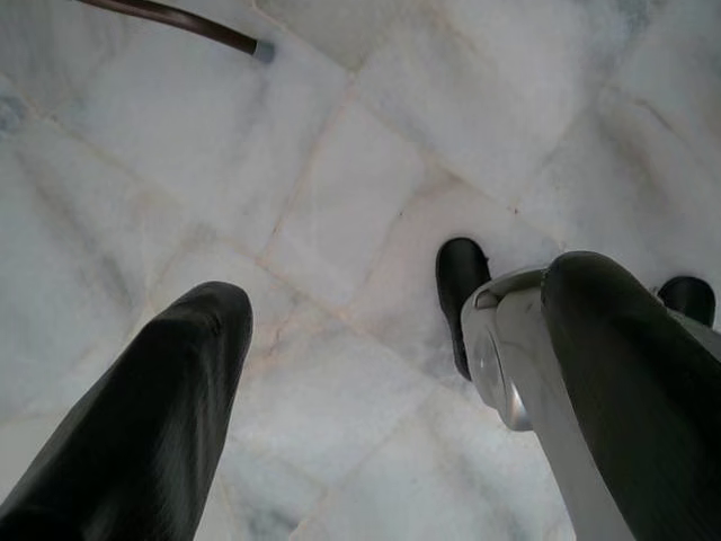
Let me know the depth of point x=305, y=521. Roughly 26.3 inches from the viewpoint.
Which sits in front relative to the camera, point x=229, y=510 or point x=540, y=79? Point x=540, y=79 is nearer.
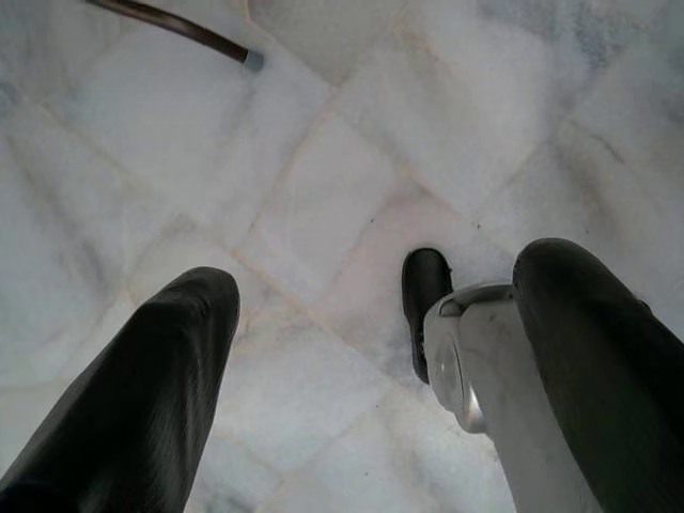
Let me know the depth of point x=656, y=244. Roughly 23.5 inches from the viewpoint.
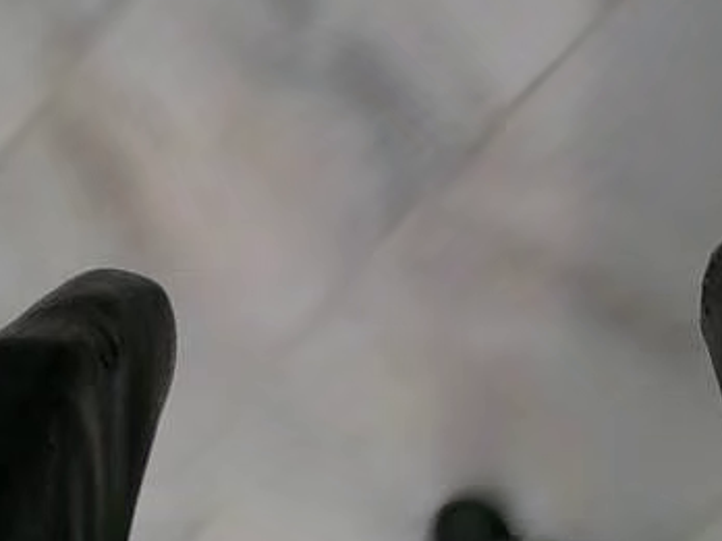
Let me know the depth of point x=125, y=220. Roughly 26.0 inches from the viewpoint.
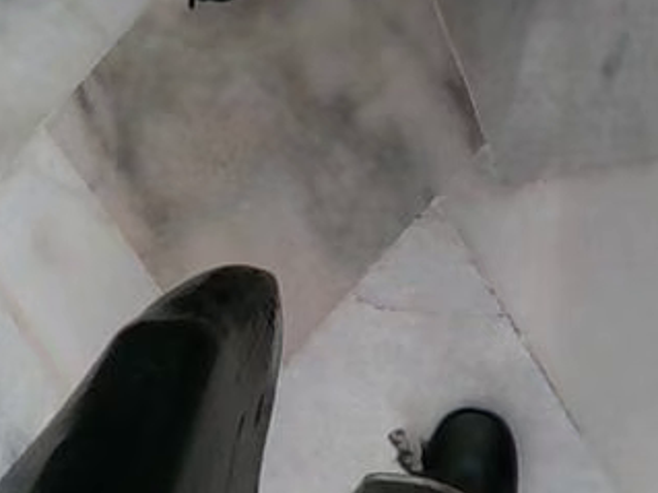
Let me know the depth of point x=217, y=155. Roughly 28.5 inches from the viewpoint.
